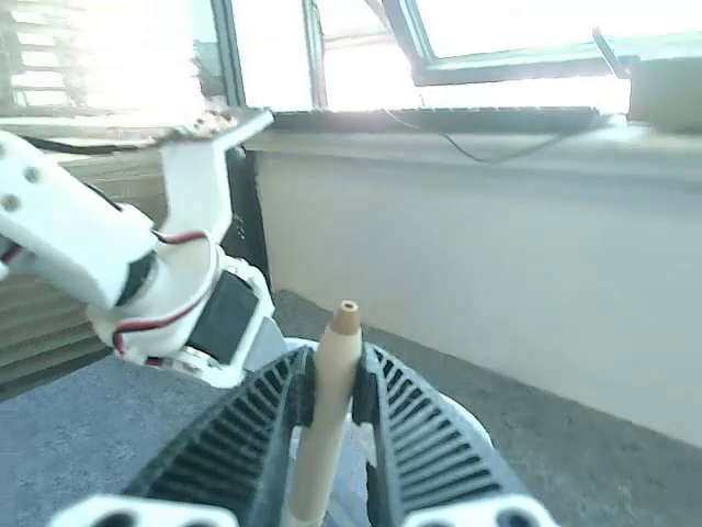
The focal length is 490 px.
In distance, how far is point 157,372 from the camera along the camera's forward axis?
2.031 feet

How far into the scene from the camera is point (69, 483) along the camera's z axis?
0.446 meters

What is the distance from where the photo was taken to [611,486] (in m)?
0.413

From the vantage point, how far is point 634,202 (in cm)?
41.6

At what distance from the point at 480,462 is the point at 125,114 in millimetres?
733

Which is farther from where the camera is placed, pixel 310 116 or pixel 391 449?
pixel 310 116

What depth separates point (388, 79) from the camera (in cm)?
121.6

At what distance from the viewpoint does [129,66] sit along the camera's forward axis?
2.228 ft

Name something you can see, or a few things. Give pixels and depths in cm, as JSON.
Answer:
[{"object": "beige pen", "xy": [327, 396], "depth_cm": 12.1}]

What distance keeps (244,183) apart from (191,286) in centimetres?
61.9

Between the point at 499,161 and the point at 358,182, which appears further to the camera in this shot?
the point at 358,182

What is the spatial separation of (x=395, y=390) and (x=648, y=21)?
0.799 m

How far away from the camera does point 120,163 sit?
2.253 feet

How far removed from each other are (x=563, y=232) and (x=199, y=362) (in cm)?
38.8

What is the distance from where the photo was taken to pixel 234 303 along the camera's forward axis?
0.627 feet

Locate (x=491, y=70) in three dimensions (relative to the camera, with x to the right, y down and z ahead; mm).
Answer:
(228, -344, 883)

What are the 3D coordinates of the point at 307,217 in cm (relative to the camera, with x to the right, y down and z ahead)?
(-8.2, -6.8, 72.6)

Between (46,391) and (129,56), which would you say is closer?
(46,391)
